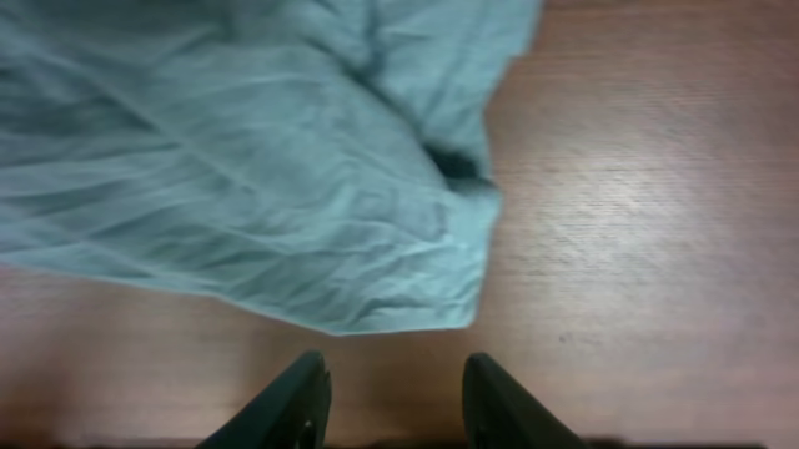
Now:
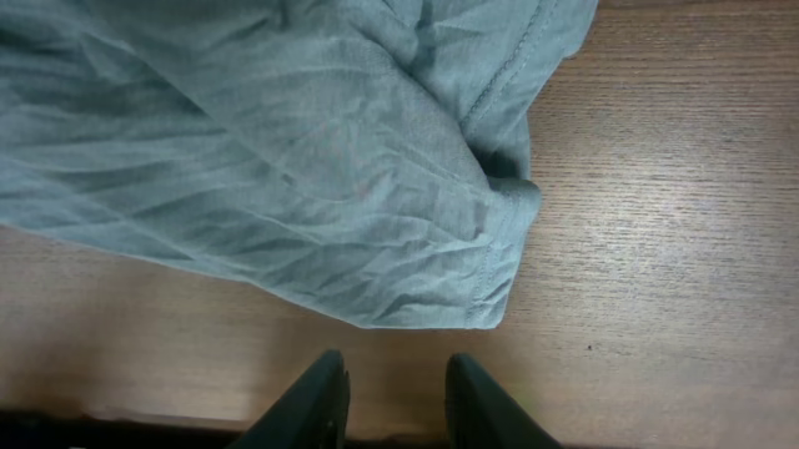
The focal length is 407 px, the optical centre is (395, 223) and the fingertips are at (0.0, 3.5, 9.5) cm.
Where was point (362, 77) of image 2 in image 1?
[314, 86]
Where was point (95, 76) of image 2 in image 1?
[40, 96]
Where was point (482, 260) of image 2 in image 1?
[448, 260]
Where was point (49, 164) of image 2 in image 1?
out of view
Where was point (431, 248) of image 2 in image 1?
[397, 251]
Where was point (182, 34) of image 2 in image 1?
[130, 50]
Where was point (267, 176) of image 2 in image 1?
[227, 189]
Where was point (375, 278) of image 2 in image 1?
[344, 285]
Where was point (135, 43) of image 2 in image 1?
[81, 60]
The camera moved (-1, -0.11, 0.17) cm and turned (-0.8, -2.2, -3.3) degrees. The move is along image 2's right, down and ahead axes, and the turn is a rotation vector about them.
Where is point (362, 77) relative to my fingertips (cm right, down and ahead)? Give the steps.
In image 1: (314, 86)
Lens distortion: small
Without the rotation = (314, 86) rotated by (0.8, 2.2, 3.3) degrees = (338, 77)
Disparity in x = 338 − 362 = -24 px
Pixels from centre = 338 − 395 = -57 px
Depth = (focal length × move right − pixels from centre × move ahead) ÷ disparity = (407 × (-1) − (-57) × 0.17) ÷ (-24) = (-407 − (-9.69)) ÷ (-24) = -397.31 ÷ (-24) = 16.6 cm
Right of the camera = (x − centre x) × depth ÷ focal length = (362 − 395) × 16.6 ÷ 407 = -1.3 cm
Down from the camera = (y − centre y) × depth ÷ focal length = (77 − 223) × 16.6 ÷ 407 = -6.0 cm
Offset = (right, down, depth) − fingertips = (-1.3, -6.0, 16.6) − (0.0, 3.5, 9.5) = (-1.3, -9.5, 7.1) cm
If I closed now, would that point be between the fingertips? no
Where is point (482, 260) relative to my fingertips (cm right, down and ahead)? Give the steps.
In image 1: (448, 260)
Lens distortion: small
Without the rotation = (448, 260) rotated by (0.8, 2.2, 3.3) degrees = (462, 258)
Disparity in x = 462 − 482 = -20 px
Pixels from centre = 462 − 395 = 67 px
Depth = (focal length × move right − pixels from centre × move ahead) ÷ disparity = (407 × (-1) − 67 × 0.17) ÷ (-20) = (-407 − 11.39) ÷ (-20) = -418.39 ÷ (-20) = 20.9 cm
Right of the camera = (x − centre x) × depth ÷ focal length = (482 − 395) × 20.9 ÷ 407 = 4.5 cm
Down from the camera = (y − centre y) × depth ÷ focal length = (260 − 223) × 20.9 ÷ 407 = 1.9 cm
Offset = (right, down, depth) − fingertips = (4.5, 1.9, 20.9) − (0.0, 3.5, 9.5) = (4.5, -1.6, 11.4) cm
If I closed now, would that point be between the fingertips? no
